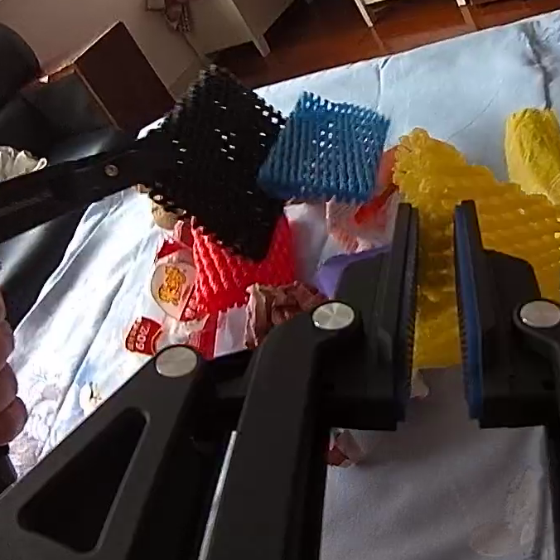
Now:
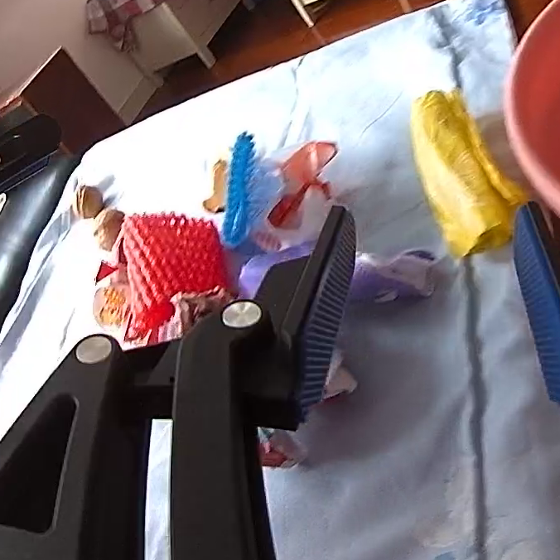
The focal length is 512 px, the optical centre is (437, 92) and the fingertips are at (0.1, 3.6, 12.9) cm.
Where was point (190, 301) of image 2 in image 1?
[268, 293]
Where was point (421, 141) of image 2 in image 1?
[515, 158]
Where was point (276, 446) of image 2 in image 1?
[338, 444]
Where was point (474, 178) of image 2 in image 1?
out of view
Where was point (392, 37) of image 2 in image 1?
[481, 50]
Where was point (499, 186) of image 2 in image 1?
out of view
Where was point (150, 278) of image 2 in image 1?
[218, 264]
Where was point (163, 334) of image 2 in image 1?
[226, 320]
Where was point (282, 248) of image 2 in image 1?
[360, 247]
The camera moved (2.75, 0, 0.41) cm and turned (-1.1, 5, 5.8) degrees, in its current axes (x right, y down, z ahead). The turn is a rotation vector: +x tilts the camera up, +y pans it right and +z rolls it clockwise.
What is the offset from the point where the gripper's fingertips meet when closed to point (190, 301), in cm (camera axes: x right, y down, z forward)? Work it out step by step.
Match in image 1: (268, 293)
Lens distortion: too large to triangulate
Estimated depth: about 19.3 cm
Right of the camera: about -10.9 cm
Down from the camera: about 9.2 cm
Offset = (right, down, depth) - fingertips = (-10.9, 9.2, 19.3) - (0.1, 3.6, 12.9) = (-11.0, 5.6, 6.4) cm
Between the fingers? no
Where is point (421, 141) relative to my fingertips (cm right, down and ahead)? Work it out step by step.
Match in image 1: (515, 158)
Lens distortion: small
Without the rotation = (515, 158) rotated by (1.1, -5, -5.8) degrees = (475, 142)
Parallax in x = 475 - 421 = 54 px
Pixels from centre = 475 - 437 = 38 px
Depth = (focal length * move right - pixels from centre * move ahead) / parallax = (512 * 2.75 - 38 * 0.41) / 54 = (1408 - 15.58) / 54 = 1392.42 / 54 = 25.8 cm
Right of the camera = (x - centre x) * depth / focal length = (421 - 437) * 25.8 / 512 = -0.8 cm
Down from the camera = (y - centre y) * depth / focal length = (141 - 92) * 25.8 / 512 = 2.5 cm
Offset = (right, down, depth) - fingertips = (-0.8, 2.5, 25.8) - (0.1, 3.6, 12.9) = (-0.9, -1.1, 12.9) cm
Between the fingers? no
